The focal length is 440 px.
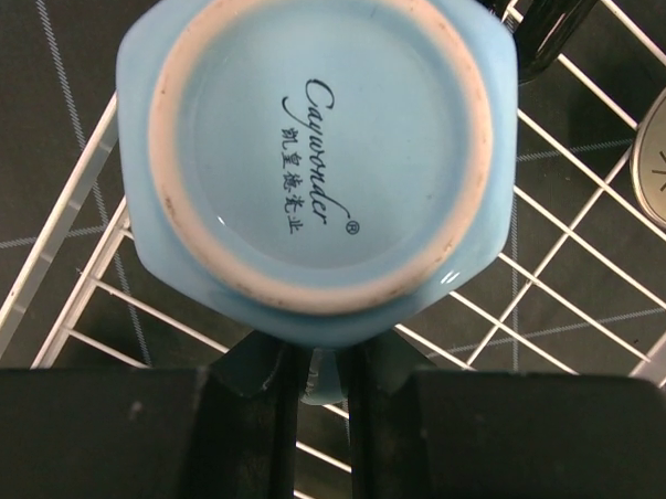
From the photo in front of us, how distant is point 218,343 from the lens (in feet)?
0.785

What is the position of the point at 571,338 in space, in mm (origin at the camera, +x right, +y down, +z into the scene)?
(148, 55, 268)

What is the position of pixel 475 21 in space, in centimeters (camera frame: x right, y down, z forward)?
(2.1, -3.4, 6.3)

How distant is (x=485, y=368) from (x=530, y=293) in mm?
53

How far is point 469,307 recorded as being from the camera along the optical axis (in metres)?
0.252

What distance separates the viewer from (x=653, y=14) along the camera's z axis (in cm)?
21.6

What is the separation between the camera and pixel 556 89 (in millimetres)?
222

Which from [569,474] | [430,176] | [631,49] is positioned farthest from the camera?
[631,49]

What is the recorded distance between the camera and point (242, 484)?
0.055 metres

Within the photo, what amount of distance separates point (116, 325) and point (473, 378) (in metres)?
0.235

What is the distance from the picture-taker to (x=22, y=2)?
184 millimetres

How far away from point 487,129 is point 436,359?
0.221 metres

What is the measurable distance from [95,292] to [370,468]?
0.207 meters

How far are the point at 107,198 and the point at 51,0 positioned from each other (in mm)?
88

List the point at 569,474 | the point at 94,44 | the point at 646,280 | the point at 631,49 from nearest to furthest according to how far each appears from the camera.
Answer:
the point at 569,474 < the point at 94,44 < the point at 631,49 < the point at 646,280

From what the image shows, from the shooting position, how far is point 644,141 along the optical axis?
0.182 metres

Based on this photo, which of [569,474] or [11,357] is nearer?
[569,474]

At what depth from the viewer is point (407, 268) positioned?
5.9cm

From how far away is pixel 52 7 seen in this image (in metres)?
0.186

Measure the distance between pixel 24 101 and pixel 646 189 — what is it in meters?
0.280

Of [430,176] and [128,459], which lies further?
[430,176]

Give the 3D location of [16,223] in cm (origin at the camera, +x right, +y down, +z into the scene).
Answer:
(-15.5, -1.3, 20.9)

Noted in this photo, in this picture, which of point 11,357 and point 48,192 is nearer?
point 48,192
